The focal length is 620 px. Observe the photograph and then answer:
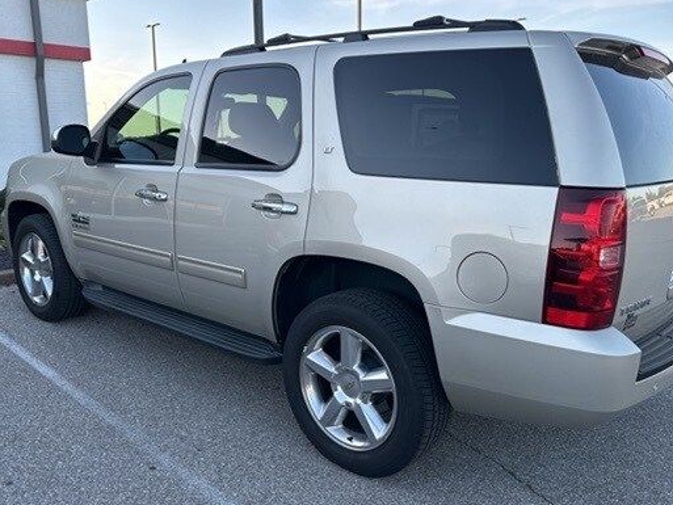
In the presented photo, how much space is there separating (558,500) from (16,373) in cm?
326

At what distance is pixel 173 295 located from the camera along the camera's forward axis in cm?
374

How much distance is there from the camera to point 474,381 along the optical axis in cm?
247

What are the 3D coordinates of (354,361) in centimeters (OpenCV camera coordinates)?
(8, 50, 283)

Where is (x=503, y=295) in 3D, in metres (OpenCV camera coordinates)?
(0.63, 0.16, 2.35)

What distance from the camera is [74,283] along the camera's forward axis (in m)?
4.65

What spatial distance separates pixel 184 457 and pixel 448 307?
1.51 meters

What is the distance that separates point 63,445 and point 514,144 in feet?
8.37

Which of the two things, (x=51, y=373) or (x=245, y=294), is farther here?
(x=51, y=373)

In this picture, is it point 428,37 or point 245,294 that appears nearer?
point 428,37

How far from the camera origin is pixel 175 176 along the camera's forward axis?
3.57m

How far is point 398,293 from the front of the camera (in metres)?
2.85

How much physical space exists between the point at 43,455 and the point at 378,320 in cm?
176

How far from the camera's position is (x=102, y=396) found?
3624 mm

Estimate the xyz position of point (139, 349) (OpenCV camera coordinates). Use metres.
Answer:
(-1.38, 0.68, 4.35)

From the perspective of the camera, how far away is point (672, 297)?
106 inches

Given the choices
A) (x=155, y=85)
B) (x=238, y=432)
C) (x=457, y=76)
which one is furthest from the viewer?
(x=155, y=85)

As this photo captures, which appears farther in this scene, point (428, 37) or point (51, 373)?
point (51, 373)

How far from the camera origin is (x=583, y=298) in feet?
7.31

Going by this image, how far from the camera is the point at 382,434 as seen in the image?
2757 millimetres

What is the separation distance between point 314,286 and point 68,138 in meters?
2.09

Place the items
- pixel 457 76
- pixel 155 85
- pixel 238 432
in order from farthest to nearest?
pixel 155 85
pixel 238 432
pixel 457 76

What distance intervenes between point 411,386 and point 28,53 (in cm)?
975
